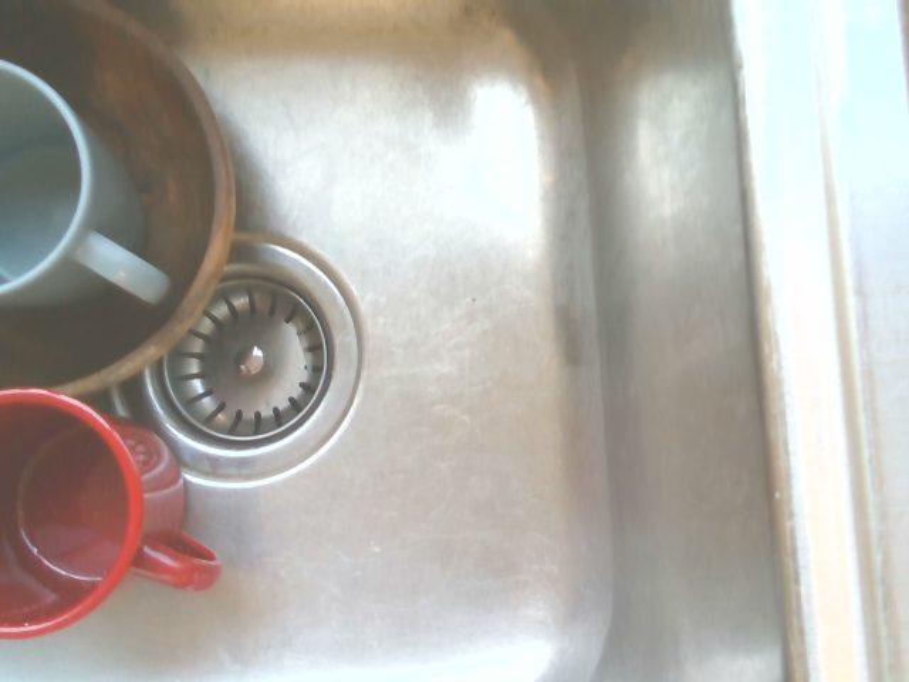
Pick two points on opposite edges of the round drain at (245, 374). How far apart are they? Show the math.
Real size ≈ 7.4 cm
Opposite edges: (204, 430), (302, 299)
Size in pixels = √((302 - 204)² + (430 - 299)²) = 164 px
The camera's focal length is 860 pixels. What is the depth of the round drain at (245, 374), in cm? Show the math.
Depth = focal length · real size / size in pixels = 860 · 7.4 / 164 = 38.8 cm
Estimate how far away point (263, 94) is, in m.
0.408
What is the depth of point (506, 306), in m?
0.403
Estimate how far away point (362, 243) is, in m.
0.404
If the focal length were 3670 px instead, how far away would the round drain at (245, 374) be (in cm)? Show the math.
Depth = focal length · real size / size in pixels = 3670 · 7.4 / 164 = 165.6 cm
